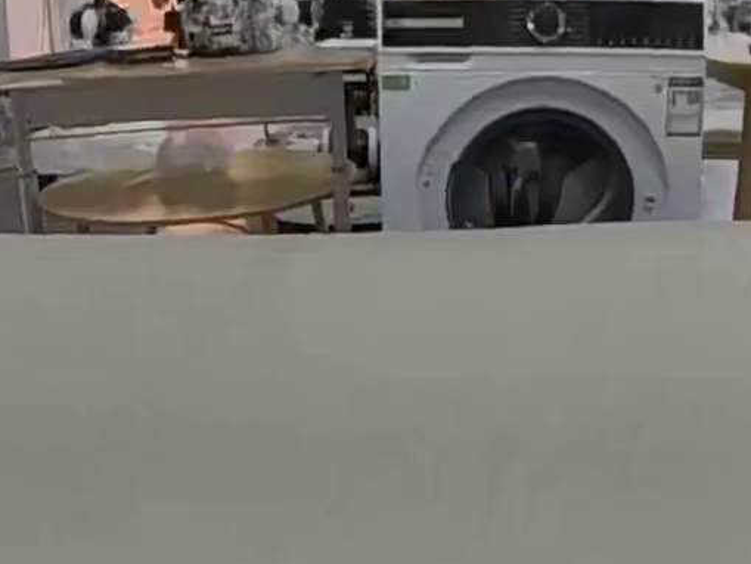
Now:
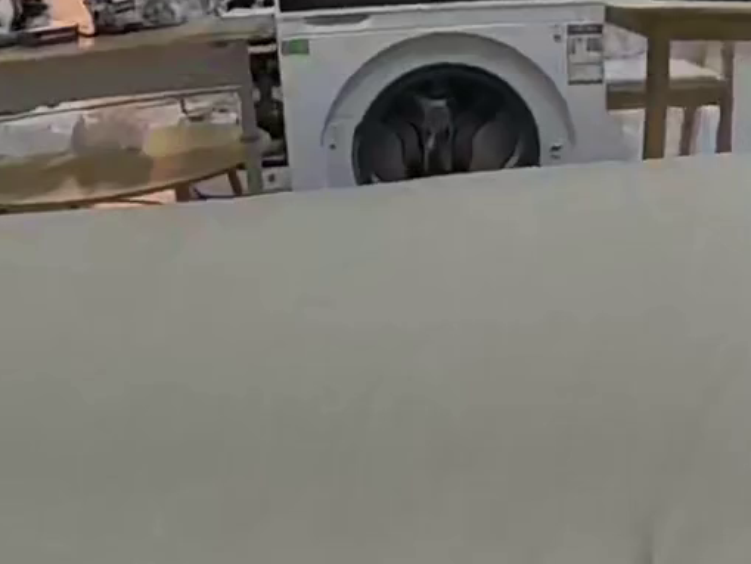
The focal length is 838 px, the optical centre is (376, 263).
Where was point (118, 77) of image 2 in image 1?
[208, 99]
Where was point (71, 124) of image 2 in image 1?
[156, 142]
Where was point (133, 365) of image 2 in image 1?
[251, 407]
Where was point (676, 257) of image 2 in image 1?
out of view
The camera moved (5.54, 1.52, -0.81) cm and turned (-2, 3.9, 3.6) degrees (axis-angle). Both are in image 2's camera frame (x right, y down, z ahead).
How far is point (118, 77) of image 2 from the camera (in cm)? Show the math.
In image 1: (208, 99)
Lens distortion: too large to triangulate
Depth ≈ 161.9 cm
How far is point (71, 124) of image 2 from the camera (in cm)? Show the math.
In image 1: (156, 142)
Lens distortion: too large to triangulate
Depth ≈ 208.3 cm
